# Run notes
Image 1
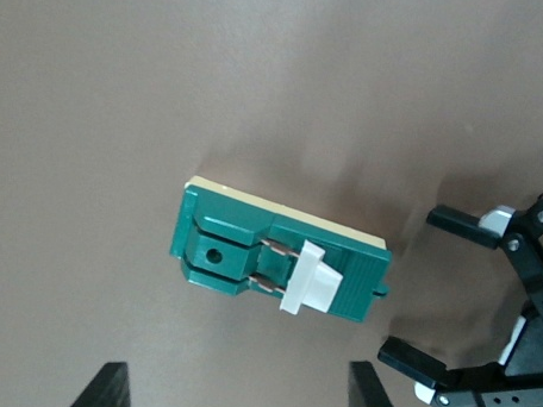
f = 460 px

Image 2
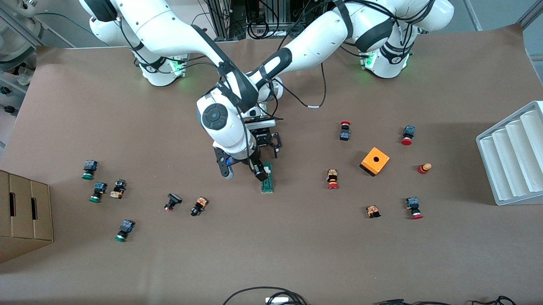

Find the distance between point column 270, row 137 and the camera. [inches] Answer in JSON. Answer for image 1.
{"value_in": 10.1}

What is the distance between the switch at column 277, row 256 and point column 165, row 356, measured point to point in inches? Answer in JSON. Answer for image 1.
{"value_in": 5.0}

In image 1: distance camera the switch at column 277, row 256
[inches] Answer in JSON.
{"value_in": 9.7}

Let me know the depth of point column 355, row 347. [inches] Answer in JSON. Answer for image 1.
{"value_in": 11.5}

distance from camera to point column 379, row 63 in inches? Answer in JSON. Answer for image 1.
{"value_in": 9.3}

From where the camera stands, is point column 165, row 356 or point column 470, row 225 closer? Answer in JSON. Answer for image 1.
{"value": "point column 470, row 225"}

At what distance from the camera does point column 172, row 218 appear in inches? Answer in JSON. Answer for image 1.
{"value_in": 11.0}

